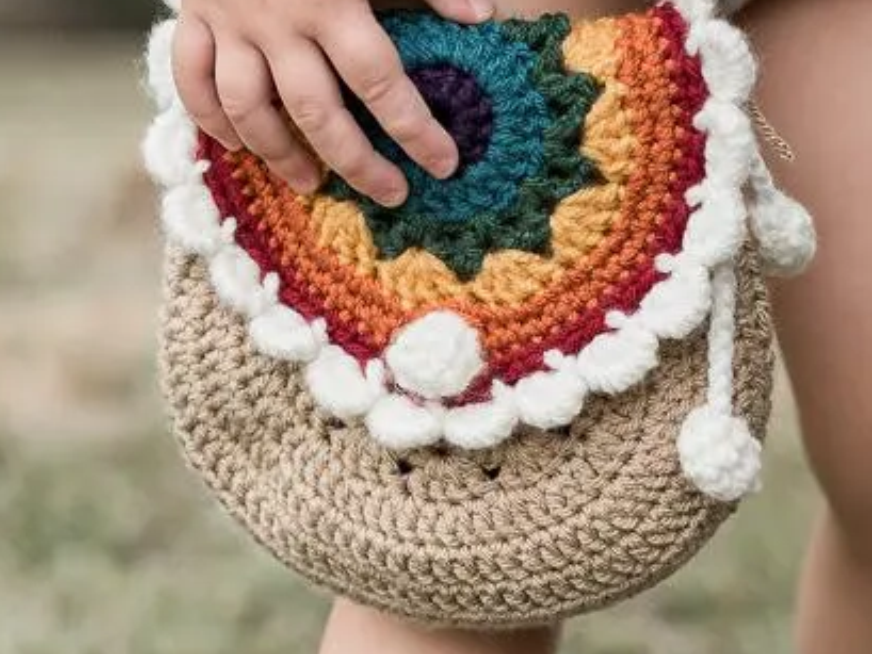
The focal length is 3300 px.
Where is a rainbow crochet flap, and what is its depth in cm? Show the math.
Location: (510, 229)
Edge pixels: (210, 273), (785, 197)
Size in pixels = sqrt((785 - 210)**2 + (273 - 197)**2) = 580 px
True size ~ 16.6 cm
Distance = focal length * true size / size in pixels = 3300 * 16.6 / 580 = 94.4 cm
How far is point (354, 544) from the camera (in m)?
0.958
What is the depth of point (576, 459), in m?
0.950
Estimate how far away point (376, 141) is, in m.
0.946
